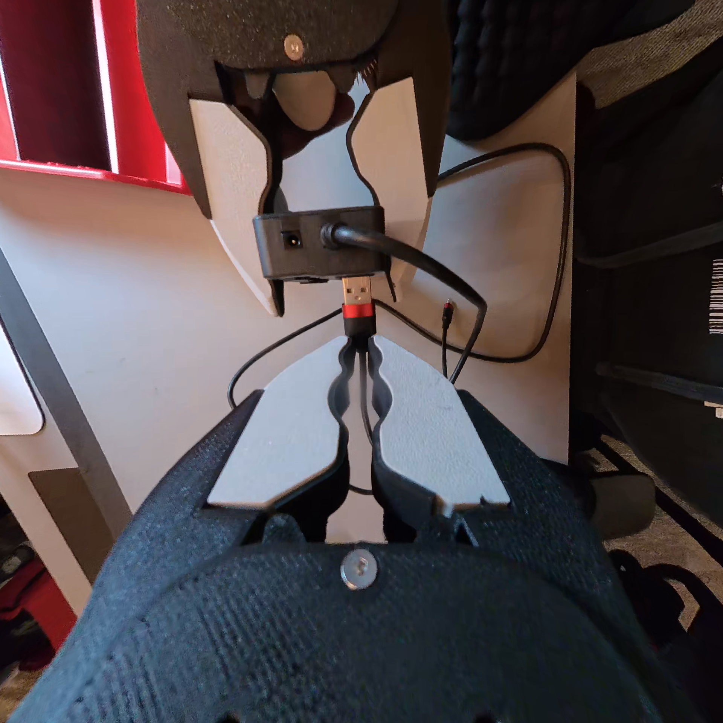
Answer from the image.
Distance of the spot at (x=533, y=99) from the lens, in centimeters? About 23 centimeters.
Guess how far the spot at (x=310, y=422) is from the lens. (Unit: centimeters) Approximately 8 centimeters.
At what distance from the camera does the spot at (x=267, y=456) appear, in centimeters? Looks like 7 centimeters.
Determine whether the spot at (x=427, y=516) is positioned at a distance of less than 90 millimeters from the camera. Yes.
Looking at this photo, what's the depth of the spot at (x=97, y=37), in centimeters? It's about 25 centimeters away.
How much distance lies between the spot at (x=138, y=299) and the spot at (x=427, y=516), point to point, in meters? Roughly 0.38 meters.
